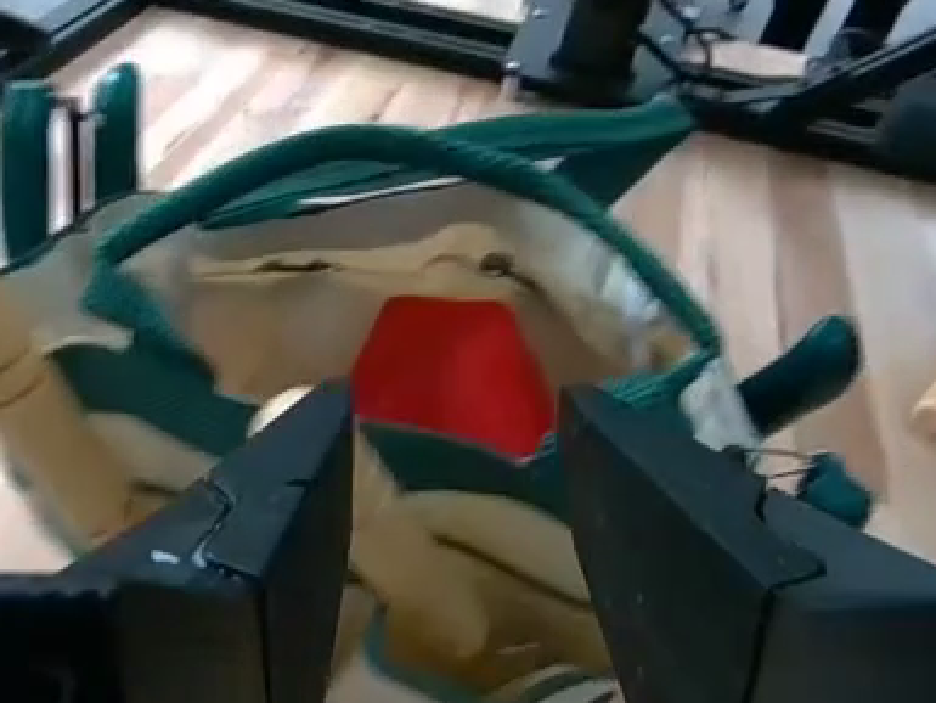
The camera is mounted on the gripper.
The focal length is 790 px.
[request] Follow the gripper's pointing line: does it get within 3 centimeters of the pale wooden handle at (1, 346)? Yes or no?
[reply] No
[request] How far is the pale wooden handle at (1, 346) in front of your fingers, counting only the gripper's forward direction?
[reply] 4 centimeters
